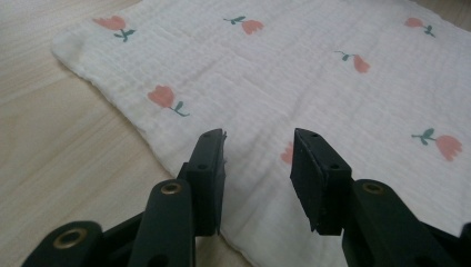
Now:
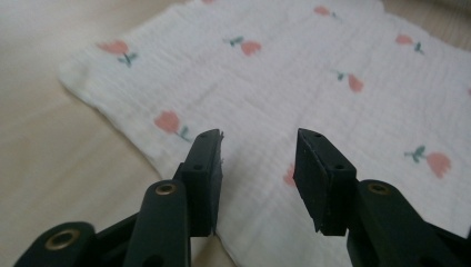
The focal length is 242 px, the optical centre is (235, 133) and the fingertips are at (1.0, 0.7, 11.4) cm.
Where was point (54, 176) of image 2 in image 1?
[44, 151]
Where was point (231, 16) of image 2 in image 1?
out of view
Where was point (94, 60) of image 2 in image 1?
[89, 34]
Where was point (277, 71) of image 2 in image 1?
[278, 50]
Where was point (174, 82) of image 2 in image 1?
[171, 58]
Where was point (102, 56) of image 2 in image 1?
[98, 30]
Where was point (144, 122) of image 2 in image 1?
[138, 96]
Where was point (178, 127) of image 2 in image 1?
[172, 101]
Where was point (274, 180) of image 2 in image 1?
[271, 158]
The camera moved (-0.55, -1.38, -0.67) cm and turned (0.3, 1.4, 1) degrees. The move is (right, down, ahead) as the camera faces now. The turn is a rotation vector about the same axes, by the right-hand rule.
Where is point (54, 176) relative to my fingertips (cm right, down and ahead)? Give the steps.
In image 1: (44, 151)
Lens distortion: small
With the camera's turn undone = (44, 151) rotated by (-0.3, -1.4, -1) degrees = (34, 156)
Disparity in x = 34 - 54 = -20 px
Pixels from centre = 34 - 235 = -201 px
Depth = (focal length * move right - pixels from centre * move ahead) / disparity = (242 * (-0.55) - (-201) * (-0.67)) / (-20) = (-133.1 - 134.67) / (-20) = -267.77 / (-20) = 13.4 cm
Right of the camera = (x - centre x) * depth / focal length = (54 - 235) * 13.4 / 242 = -10.0 cm
Down from the camera = (y - centre y) * depth / focal length = (176 - 133) * 13.4 / 242 = 2.4 cm
From the fingertips = (right, down, depth) - fingertips = (-10.0, 2.4, 13.4) - (1.0, 0.7, 11.4) = (-11.0, 1.7, 2.0) cm
Would the fingertips close on that exact spot? no
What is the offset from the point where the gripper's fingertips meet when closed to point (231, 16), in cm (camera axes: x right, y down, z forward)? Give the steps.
In image 1: out of view, so can't triangulate
Depth ~ 21.9 cm
Right of the camera = (x - centre x) * depth / focal length = (231 - 235) * 21.9 / 242 = -0.4 cm
Down from the camera = (y - centre y) * depth / focal length = (16 - 133) * 21.9 / 242 = -10.6 cm
From the fingertips = (right, down, depth) - fingertips = (-0.4, -10.6, 21.9) - (1.0, 0.7, 11.4) = (-1.4, -11.3, 10.5) cm
Would the fingertips close on that exact spot? no
